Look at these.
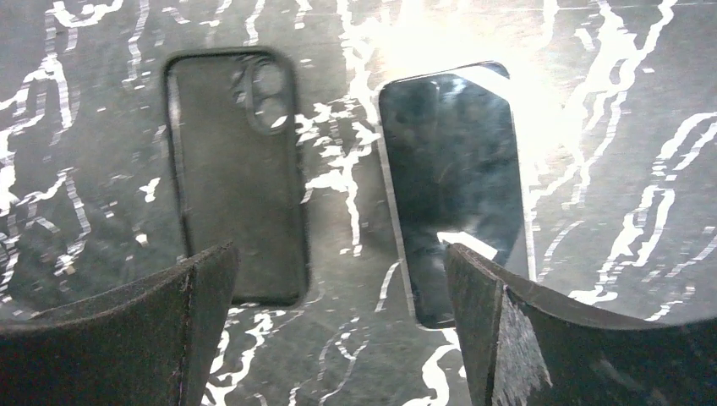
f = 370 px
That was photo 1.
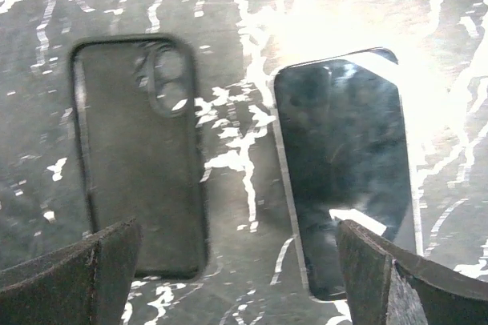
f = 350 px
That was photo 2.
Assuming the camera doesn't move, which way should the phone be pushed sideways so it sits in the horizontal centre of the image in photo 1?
right
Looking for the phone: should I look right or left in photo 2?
left
